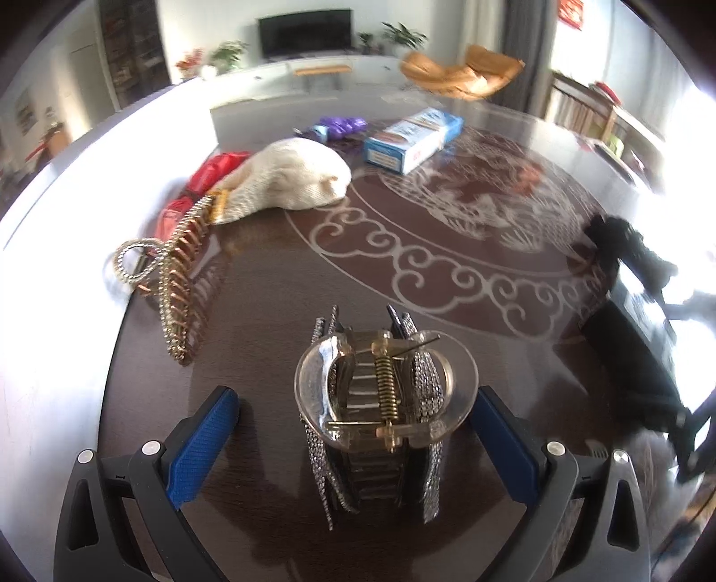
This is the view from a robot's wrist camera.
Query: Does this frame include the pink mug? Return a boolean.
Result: False
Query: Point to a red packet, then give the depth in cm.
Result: (211,172), 18.5 cm
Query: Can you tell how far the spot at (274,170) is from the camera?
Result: About 15.8 cm.
